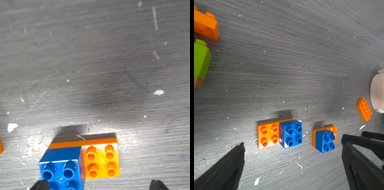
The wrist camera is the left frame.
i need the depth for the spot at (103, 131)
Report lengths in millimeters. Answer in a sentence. From the viewpoint of this photo, the spot at (103, 131) is 144 millimeters away.
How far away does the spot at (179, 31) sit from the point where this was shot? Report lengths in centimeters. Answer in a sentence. Seen from the camera, the spot at (179, 31) lies at a depth of 12.1 centimeters.
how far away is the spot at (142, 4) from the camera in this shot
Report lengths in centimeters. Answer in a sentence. In camera coordinates, the spot at (142, 4) has a depth of 12.0 centimeters.
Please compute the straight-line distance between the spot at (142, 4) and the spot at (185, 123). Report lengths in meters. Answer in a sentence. The distance from the spot at (142, 4) to the spot at (185, 123) is 0.099 meters.
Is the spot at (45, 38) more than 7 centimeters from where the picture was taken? yes
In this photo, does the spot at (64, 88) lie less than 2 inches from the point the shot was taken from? no
